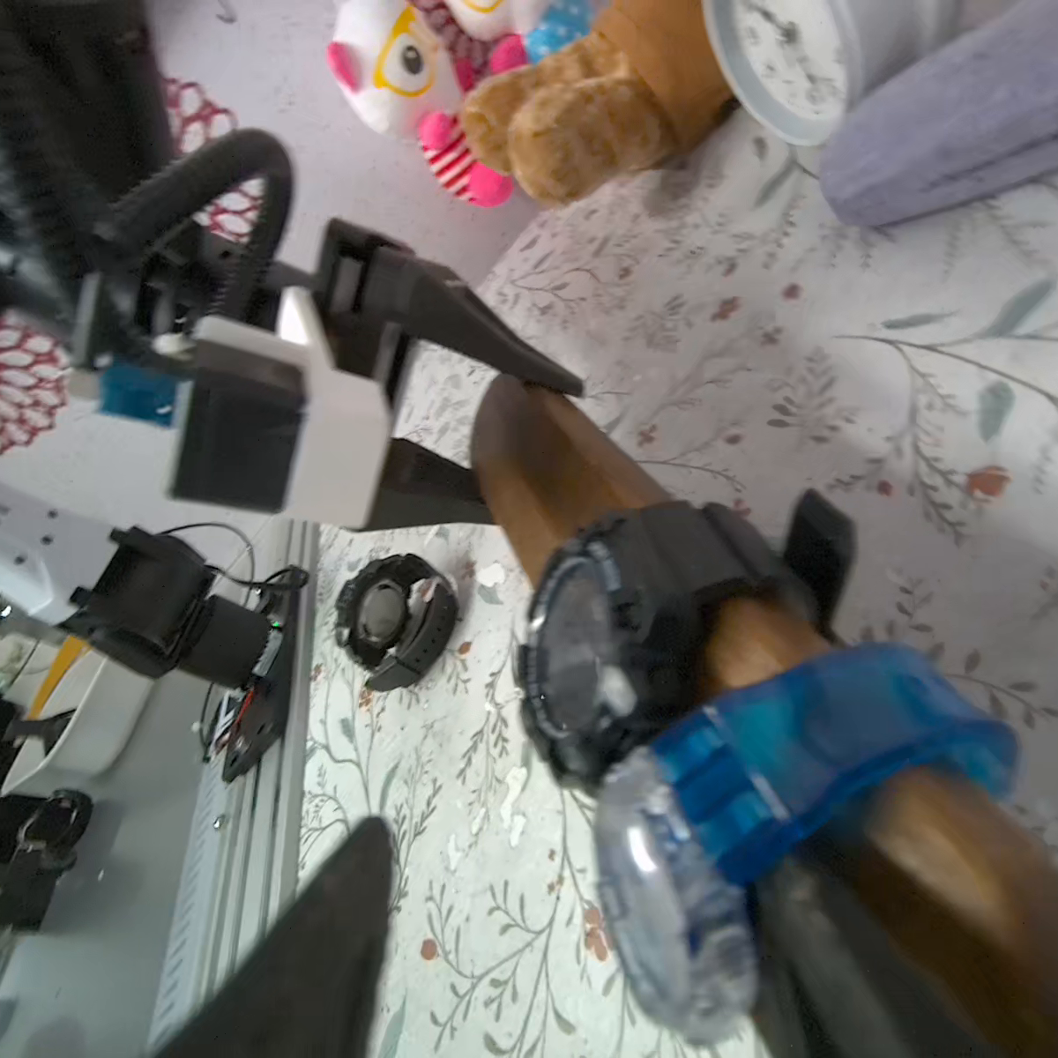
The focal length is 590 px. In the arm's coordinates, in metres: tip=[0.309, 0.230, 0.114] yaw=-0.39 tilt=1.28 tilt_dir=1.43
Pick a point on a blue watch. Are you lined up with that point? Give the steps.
Blue watch: pixel (715, 799)
Where the gripper would land if lowered vertically: (830, 949)
Gap right in the image ≈ 0.029 m (measured in the arm's xy plane; from this camera angle, the point appears left of the landing spot)
Gap up in the image ≈ 0.001 m
Image right, in the arm's axes = (cos(yaw), sin(yaw)) = (cos(-0.39), sin(-0.39)) = (0.925, -0.380)
Image up, in the arm's axes = (-sin(yaw), cos(yaw)) = (0.380, 0.925)
Move = gap right × image right + gap up × image up = 0.029 × (0.925, -0.380) + 0.001 × (0.380, 0.925) = (0.027, -0.010) m
Goal = tip + move = (0.309, 0.230) + (0.027, -0.010) = (0.336, 0.220) m
Distance to move = √(0.027² + (-0.010)²) = 0.029 m
Lined up (within 0.02 m)? 0.029 ≥ 0.02, so no
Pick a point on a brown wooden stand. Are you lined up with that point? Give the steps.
Brown wooden stand: pixel (968, 894)
Where the gripper would land if lowered vertically: (830, 949)
Gap right in the image ≈ 0.051 m
Gap up in the image ≈ -0.009 m (measured in the arm's xy plane; from this camera angle, the point appears above the landing spot)
Image right, in the arm's axes = (cos(yaw), sin(yaw)) = (cos(-0.39), sin(-0.39)) = (0.925, -0.380)
Image up, in the arm's axes = (-sin(yaw), cos(yaw)) = (0.380, 0.925)
Move = gap right × image right + gap up × image up = 0.051 × (0.925, -0.380) + (-0.009) × (0.380, 0.925) = (0.044, -0.028) m
Goal = tip + move = (0.309, 0.230) + (0.044, -0.028) = (0.353, 0.202) m
Distance to move = √(0.044² + (-0.028)²) = 0.052 m
Lined up (within 0.02 m)? 0.052 ≥ 0.02, so no
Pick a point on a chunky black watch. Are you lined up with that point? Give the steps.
Chunky black watch: pixel (398, 607)
Where the gripper would land if lowered vertically: (830, 949)
Gap right in the image ≈ -0.226 m
Gap up in the image ≈ 0.188 m
Image right, in the arm's axes = (cos(yaw), sin(yaw)) = (cos(-0.39), sin(-0.39)) = (0.925, -0.380)
Image up, in the arm's axes = (-sin(yaw), cos(yaw)) = (0.380, 0.925)
Move = gap right × image right + gap up × image up = -0.226 × (0.925, -0.380) + 0.188 × (0.380, 0.925) = (-0.138, 0.260) m
Goal = tip + move = (0.309, 0.230) + (-0.138, 0.260) = (0.171, 0.490) m
Distance to move = √((-0.138)² + 0.260²) = 0.294 m
Lined up (within 0.02 m)? 0.294 ≥ 0.02, so no
